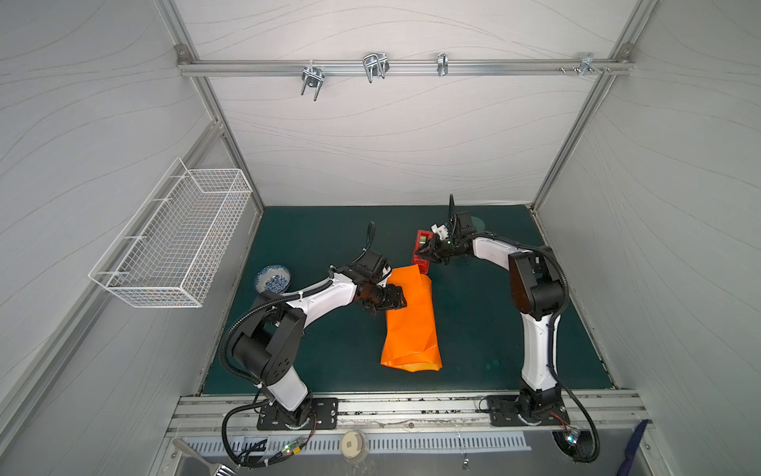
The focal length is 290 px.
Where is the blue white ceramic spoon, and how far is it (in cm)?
(270, 277), 99.5 cm
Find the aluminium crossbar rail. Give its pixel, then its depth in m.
(375, 64), 0.795 m
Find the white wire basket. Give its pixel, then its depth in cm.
(165, 255), 69.0 cm
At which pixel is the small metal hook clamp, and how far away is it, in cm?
(442, 69), 80.4 cm
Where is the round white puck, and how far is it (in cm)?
(352, 442), 62.1 cm
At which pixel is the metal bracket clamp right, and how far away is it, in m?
(586, 62), 0.787 m
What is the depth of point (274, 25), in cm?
77.4
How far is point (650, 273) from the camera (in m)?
0.739
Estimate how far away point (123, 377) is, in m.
0.608
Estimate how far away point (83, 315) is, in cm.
50.9
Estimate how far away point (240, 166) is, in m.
1.080
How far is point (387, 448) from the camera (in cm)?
70.9
